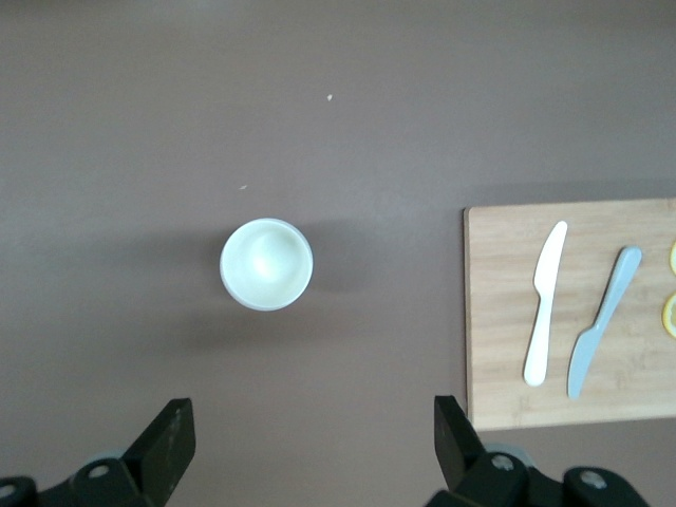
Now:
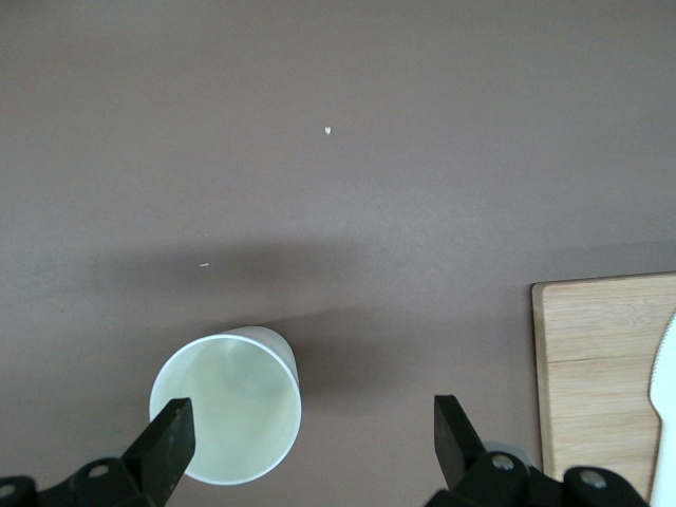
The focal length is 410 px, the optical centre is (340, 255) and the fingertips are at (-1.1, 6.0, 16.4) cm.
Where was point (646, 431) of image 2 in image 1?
[531, 304]
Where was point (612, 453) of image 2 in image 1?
[508, 319]
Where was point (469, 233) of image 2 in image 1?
[423, 172]
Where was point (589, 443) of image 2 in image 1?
[495, 311]
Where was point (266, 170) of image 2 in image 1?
[287, 123]
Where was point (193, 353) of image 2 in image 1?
[245, 233]
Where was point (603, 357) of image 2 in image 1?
[506, 256]
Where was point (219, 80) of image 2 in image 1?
[254, 59]
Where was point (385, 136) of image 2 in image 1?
[368, 103]
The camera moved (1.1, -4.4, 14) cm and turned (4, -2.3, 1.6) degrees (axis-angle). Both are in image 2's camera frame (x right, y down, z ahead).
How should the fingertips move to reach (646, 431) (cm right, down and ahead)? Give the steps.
Same point in image 1: (531, 304)
Lens distortion: small
With the camera's turn undone = (531, 304) rotated by (-4, 2.3, -1.6) degrees = (555, 329)
Disparity in y = 329 - 431 = -102 px
Pixels from centre = 329 - 255 = 74 px
Depth = (focal length * move down - pixels from centre * move ahead) / disparity = (410 * (-4.4) - 74 * 14) / (-102) = (-1804 - 1036) / (-102) = -2840 / (-102) = 27.8 cm
Right of the camera ~ 21.0 cm
Down from the camera ~ 12.1 cm
Offset = (right, down, depth) - fingertips = (21.0, 12.1, 27.8) - (-1.1, 6.0, 16.4) = (22.1, 6.1, 11.4) cm
Is that point where the fingertips would close? no
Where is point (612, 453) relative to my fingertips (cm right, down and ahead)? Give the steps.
Same point in image 1: (508, 319)
Lens distortion: small
With the camera's turn undone = (508, 319) rotated by (-4, 2.3, -1.6) degrees = (532, 345)
Disparity in y = 345 - 453 = -108 px
Pixels from centre = 345 - 255 = 90 px
Depth = (focal length * move down - pixels from centre * move ahead) / disparity = (410 * (-4.4) - 90 * 14) / (-108) = (-1804 - 1260) / (-108) = -3064 / (-108) = 28.4 cm
Right of the camera ~ 19.1 cm
Down from the camera ~ 13.9 cm
Offset = (right, down, depth) - fingertips = (19.1, 13.9, 28.4) - (-1.1, 6.0, 16.4) = (20.2, 7.9, 12.0) cm
Is that point where the fingertips would close? no
